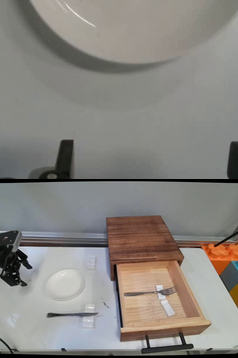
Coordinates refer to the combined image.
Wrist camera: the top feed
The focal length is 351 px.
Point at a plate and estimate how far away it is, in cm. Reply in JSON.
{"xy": [137, 5], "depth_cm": 28.3}
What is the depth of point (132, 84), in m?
0.292
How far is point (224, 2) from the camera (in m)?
0.272
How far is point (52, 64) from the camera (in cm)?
29.6
